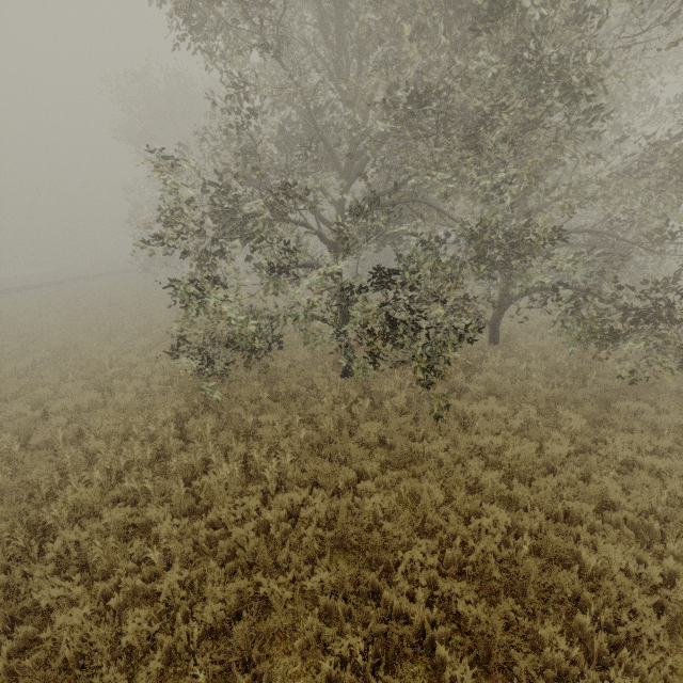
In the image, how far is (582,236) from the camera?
14.1 m

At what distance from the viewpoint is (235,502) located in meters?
6.43

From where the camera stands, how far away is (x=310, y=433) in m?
8.48

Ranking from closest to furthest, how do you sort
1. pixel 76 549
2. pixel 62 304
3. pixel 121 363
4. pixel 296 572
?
pixel 296 572
pixel 76 549
pixel 121 363
pixel 62 304

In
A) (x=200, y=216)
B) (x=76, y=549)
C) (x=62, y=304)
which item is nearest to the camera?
(x=76, y=549)

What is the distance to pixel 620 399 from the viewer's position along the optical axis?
10.2 meters

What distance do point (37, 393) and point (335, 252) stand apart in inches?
414

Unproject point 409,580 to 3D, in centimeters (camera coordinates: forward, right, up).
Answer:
(521, 103, -364)

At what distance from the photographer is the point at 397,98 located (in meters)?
7.59

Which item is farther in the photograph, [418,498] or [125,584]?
[418,498]

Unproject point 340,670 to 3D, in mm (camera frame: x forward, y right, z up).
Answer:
(4027, -6, -3883)

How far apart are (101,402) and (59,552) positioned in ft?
19.8

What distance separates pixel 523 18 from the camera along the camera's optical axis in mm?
5934

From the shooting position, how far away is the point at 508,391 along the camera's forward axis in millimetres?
10555

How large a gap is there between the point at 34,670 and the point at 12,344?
1690 centimetres

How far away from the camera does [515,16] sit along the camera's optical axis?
574 centimetres

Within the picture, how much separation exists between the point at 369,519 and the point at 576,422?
5.53 meters

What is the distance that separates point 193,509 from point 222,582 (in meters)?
2.14

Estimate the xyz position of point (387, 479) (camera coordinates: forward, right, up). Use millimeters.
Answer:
(7121, 968, -2882)

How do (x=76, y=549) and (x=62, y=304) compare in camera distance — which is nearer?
(x=76, y=549)

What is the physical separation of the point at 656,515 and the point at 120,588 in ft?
30.2

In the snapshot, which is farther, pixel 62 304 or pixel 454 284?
pixel 62 304

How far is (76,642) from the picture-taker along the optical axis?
4367mm
